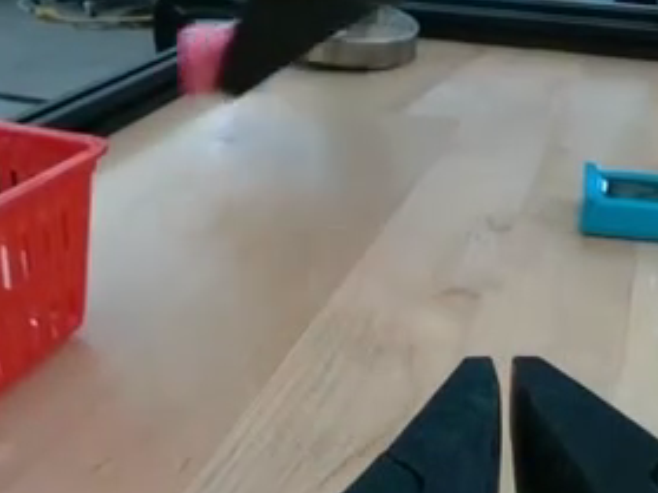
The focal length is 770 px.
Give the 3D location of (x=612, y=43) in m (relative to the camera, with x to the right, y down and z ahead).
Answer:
(0.185, -0.133, 0.479)

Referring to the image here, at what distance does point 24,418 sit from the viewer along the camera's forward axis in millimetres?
204

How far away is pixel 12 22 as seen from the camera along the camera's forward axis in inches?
152.69

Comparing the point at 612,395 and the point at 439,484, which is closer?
the point at 439,484

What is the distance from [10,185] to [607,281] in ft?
0.61

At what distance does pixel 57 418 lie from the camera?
0.668ft

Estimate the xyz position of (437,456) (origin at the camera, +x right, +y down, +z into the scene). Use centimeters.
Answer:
(1.1, 2.0, 7.3)

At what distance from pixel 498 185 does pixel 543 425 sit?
9.54 inches

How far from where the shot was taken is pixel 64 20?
3840 mm

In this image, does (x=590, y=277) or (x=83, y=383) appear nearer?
(x=83, y=383)

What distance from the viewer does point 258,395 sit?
8.16 inches

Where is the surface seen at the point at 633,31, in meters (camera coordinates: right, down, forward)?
(0.197, -0.139, 0.473)

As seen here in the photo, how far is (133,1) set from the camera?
378.3cm

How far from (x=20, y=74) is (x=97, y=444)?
325.7 centimetres

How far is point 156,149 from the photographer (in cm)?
36.1

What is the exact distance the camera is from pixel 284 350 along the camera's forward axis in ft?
0.73

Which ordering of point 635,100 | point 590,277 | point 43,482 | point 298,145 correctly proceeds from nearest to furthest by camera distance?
point 43,482
point 590,277
point 298,145
point 635,100

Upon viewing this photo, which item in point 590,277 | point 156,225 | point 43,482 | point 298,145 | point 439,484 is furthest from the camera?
point 298,145

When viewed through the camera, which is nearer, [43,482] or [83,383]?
[43,482]

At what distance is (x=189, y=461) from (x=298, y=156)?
18.8 centimetres

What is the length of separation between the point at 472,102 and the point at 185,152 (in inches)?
6.14

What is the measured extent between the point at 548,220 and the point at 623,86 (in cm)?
18.7

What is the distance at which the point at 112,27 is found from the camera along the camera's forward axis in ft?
12.36
